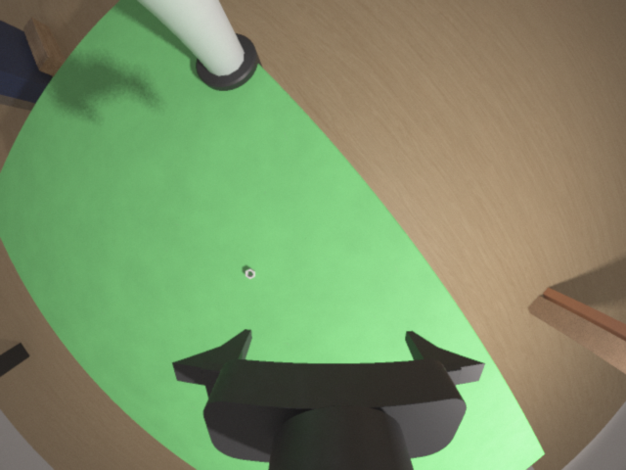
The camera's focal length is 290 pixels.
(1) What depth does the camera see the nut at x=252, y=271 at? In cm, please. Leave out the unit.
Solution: 39.2
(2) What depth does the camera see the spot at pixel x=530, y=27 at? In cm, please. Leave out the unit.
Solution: 107.7
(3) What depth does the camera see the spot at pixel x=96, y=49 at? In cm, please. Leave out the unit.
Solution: 33.7
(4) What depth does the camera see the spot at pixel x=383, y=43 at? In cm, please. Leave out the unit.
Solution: 112.1
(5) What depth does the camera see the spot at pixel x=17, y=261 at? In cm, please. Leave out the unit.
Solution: 39.3
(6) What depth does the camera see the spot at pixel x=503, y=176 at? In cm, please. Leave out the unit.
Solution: 121.9
